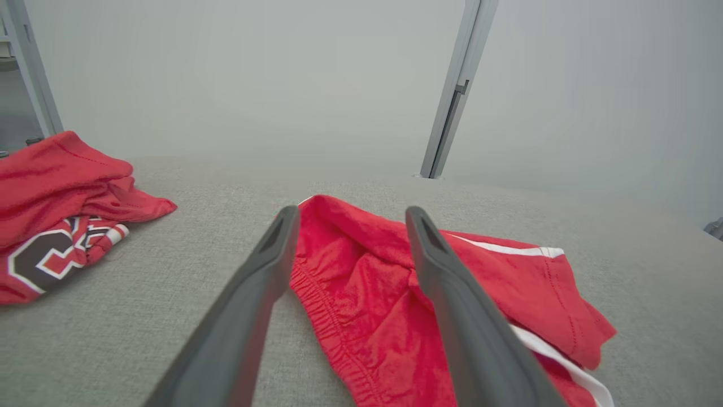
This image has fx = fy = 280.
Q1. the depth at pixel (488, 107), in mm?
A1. 699

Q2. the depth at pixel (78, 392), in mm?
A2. 150

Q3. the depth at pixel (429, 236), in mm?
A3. 90

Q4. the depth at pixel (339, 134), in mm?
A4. 721

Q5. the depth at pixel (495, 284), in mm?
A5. 211

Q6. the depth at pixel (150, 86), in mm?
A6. 646

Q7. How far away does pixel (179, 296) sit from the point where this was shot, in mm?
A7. 211

